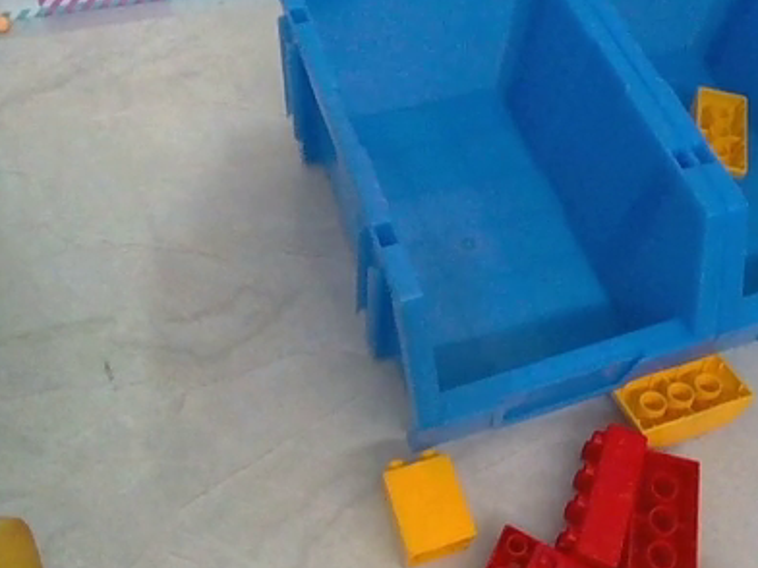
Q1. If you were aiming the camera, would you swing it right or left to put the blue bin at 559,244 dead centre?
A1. Right.

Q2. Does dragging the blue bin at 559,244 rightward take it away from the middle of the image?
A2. Yes.

